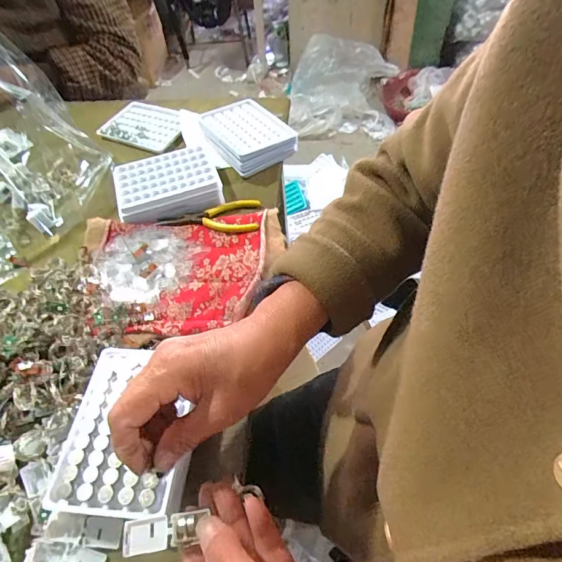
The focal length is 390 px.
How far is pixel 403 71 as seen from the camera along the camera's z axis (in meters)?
1.815

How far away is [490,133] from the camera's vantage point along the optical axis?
0.554 ft

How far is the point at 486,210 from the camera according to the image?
0.559 ft

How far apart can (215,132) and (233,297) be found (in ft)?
0.865

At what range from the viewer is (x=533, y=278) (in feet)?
0.537

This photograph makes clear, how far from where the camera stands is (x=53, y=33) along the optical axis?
2.587 ft

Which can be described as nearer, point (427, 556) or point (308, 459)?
point (427, 556)

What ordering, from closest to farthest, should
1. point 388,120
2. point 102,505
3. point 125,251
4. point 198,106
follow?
point 102,505, point 125,251, point 198,106, point 388,120

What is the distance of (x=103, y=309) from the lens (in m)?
0.390

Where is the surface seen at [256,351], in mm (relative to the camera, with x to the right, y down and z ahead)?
(-16, 47, 264)

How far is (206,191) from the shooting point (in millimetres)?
483

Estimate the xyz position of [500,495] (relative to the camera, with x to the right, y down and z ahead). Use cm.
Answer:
(9.0, 8.9, 16.2)

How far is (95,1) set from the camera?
76.5 cm

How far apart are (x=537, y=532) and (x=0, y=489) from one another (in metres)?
0.367

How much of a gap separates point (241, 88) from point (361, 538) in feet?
7.292

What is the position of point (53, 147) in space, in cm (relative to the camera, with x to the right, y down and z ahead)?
(-35.8, -20.9, 61.7)

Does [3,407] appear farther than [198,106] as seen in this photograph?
No

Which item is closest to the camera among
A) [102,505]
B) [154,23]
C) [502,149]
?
[502,149]

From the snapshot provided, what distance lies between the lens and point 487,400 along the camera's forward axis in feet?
0.554

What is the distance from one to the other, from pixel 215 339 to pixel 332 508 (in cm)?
23.2

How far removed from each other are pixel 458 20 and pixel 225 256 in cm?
181.5

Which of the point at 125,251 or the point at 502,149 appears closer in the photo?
the point at 502,149

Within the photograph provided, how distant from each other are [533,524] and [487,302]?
8.8cm
